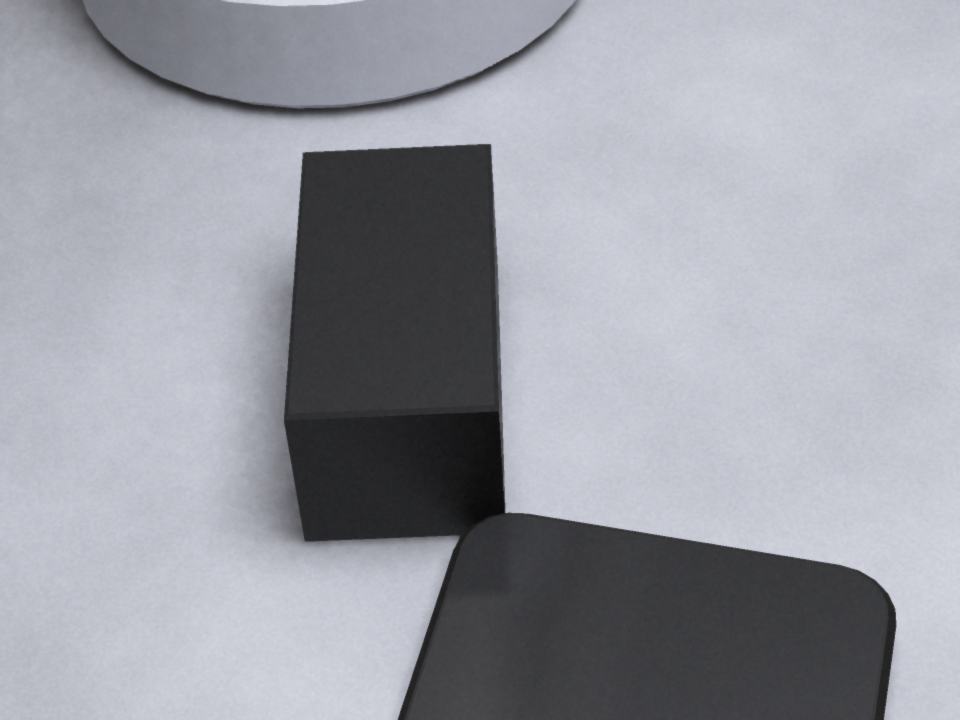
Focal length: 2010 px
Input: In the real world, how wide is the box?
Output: 1.5 inches
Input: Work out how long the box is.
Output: 3.0 inches
